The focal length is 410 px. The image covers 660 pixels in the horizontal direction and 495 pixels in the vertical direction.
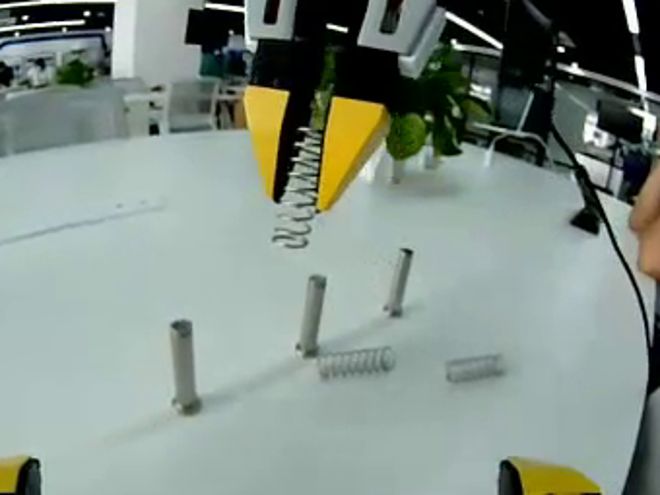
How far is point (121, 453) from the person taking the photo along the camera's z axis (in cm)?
17.1

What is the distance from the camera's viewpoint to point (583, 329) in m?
0.37

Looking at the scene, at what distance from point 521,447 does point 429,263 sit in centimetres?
26.4

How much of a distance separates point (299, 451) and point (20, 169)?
0.81m

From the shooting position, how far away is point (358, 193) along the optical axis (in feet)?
2.27

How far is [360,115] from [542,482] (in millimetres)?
132

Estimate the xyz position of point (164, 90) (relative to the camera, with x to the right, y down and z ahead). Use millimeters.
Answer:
(-1282, -1306, 2964)

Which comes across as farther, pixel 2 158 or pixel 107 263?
pixel 2 158

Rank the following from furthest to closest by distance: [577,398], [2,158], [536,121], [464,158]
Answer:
[536,121]
[464,158]
[2,158]
[577,398]

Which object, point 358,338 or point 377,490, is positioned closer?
point 377,490

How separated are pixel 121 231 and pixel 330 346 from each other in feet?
0.94

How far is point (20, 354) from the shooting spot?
0.22 metres

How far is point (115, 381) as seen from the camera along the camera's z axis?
0.713ft

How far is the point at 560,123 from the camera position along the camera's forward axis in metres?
5.21

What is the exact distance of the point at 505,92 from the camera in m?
1.69

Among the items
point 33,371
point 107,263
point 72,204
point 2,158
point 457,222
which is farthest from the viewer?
point 2,158

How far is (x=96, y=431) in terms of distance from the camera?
17.9cm

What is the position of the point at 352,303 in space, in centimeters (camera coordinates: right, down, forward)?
(2.0, 4.8, 35.1)

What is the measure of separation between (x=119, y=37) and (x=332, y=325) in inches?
217.59

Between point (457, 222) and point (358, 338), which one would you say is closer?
point (358, 338)

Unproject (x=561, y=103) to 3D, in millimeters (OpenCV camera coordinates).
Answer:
(3514, -2169, 5174)

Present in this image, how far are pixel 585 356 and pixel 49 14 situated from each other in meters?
6.82

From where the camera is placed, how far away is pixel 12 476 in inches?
2.62
